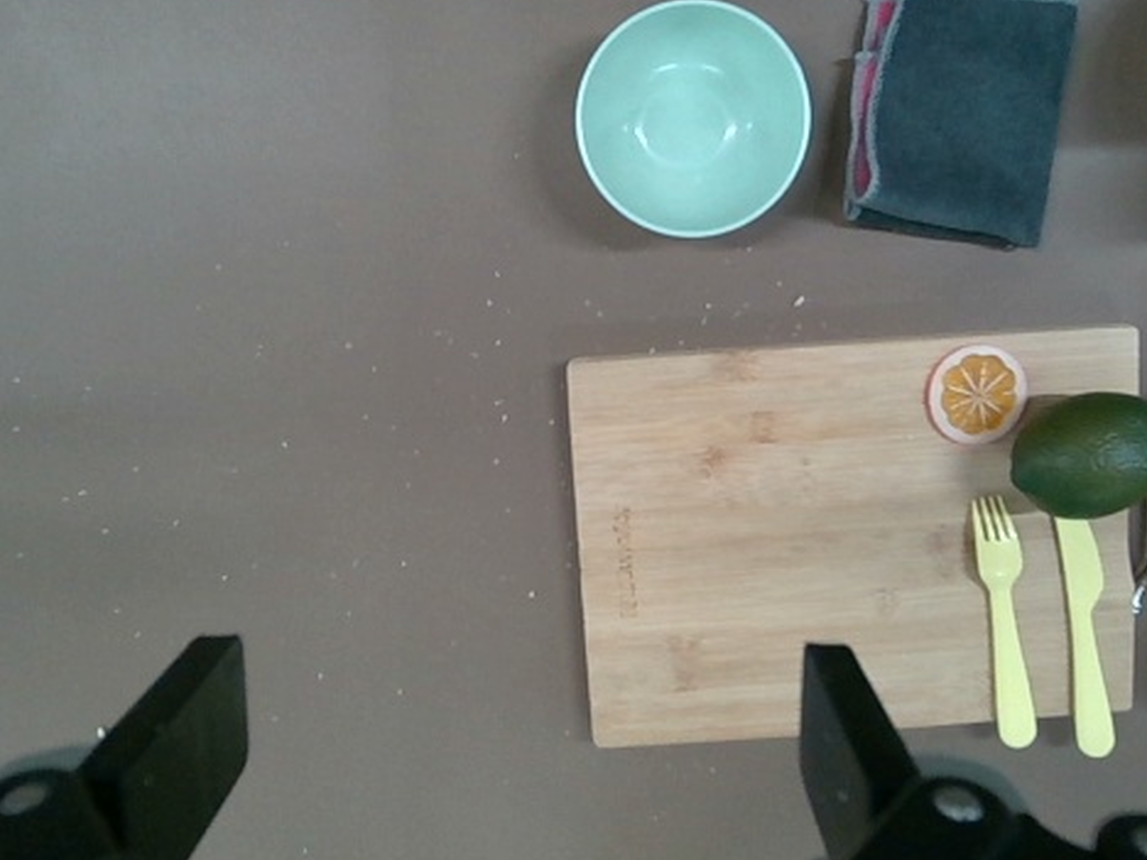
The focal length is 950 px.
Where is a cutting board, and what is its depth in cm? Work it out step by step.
Position in the image: (775, 498)
Edges: (850, 343), (872, 681)
Size in pixels = √((872 - 850)² + (681 - 343)²) = 339 px
True size ≈ 20.6 cm
Distance from the camera = focal length · true size / size in pixels = 950 · 20.6 / 339 = 57.7 cm
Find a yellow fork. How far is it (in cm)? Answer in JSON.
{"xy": [998, 554], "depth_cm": 54.6}
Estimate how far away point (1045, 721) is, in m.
0.59
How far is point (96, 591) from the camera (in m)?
0.57
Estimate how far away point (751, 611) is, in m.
0.56
